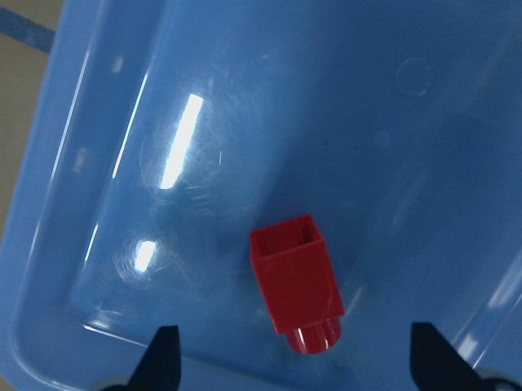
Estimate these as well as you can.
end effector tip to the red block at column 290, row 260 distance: 1.3 in
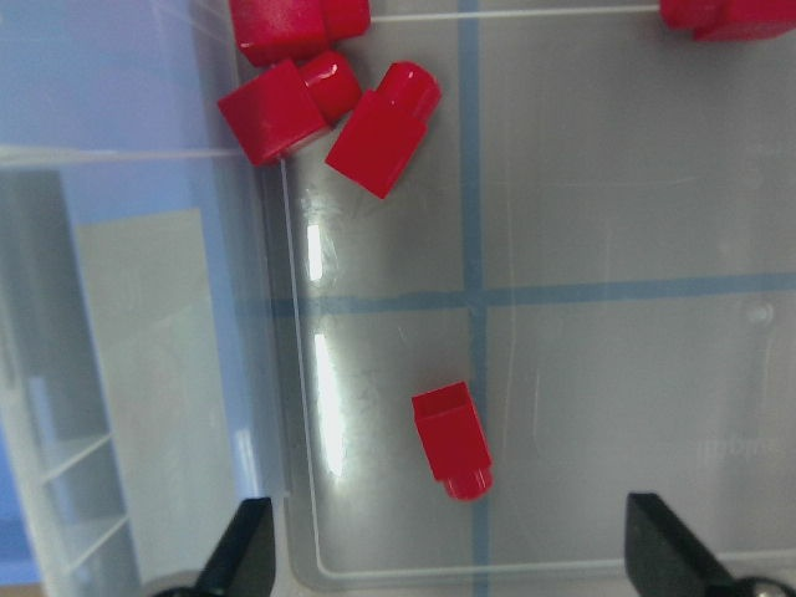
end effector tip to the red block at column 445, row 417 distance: 4.9 in
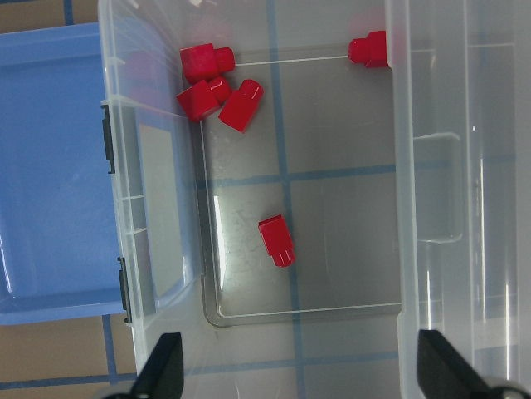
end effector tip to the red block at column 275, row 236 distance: 10.9 in
